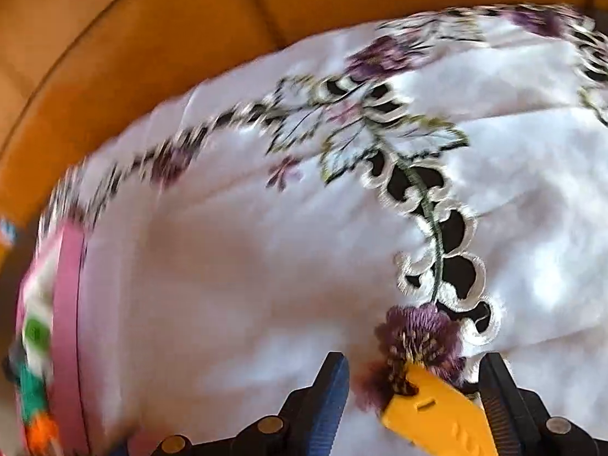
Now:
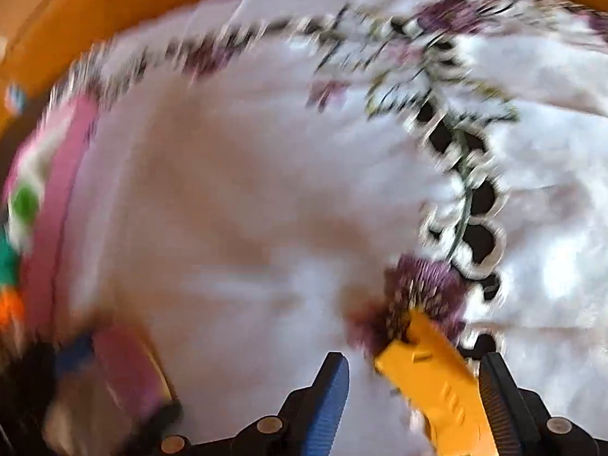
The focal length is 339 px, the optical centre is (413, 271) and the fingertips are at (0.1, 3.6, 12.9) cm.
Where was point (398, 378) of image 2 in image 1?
[408, 430]
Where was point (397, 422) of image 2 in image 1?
out of view
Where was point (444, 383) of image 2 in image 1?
[453, 424]
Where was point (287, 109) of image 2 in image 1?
[251, 195]
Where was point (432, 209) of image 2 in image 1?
[405, 257]
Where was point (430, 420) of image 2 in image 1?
out of view
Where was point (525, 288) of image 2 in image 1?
[517, 307]
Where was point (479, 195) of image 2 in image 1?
[448, 229]
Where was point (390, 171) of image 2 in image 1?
[357, 231]
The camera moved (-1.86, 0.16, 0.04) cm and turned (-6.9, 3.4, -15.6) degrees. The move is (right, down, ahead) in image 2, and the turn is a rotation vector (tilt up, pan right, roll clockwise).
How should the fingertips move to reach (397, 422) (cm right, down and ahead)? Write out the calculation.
Match in image 1: out of view, so can't triangulate
Depth by eye ≈ 14.5 cm
Right of the camera ≈ -0.7 cm
Down from the camera ≈ 7.0 cm
Offset = (right, down, depth) − fingertips = (-0.7, 7.0, 14.5) − (0.1, 3.6, 12.9) = (-0.8, 3.4, 1.6) cm
Between the fingers? no
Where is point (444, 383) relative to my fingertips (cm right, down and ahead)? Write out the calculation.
Match in image 1: (453, 424)
Lens distortion: significant, but it mostly cancels in the depth
Corrected for the turn = (453, 424) rotated by (6.9, -3.4, 15.6) degrees = (396, 380)
Disparity in x = 396 − 444 = -48 px
Pixels from centre = 396 − 413 = -17 px
Depth = (focal length × move right − pixels from centre × move ahead) / disparity = (339 × (-1.86) − (-17) × 0.04) / (-48) = (-630.54 − (-0.68)) / (-48) = -629.86 / (-48) = 13.1 cm
Right of the camera ≈ 1.3 cm
Down from the camera ≈ 4.5 cm
Offset = (right, down, depth) − fingertips = (1.3, 4.5, 13.1) − (0.1, 3.6, 12.9) = (1.2, 0.9, 0.2) cm
Between the fingers? yes
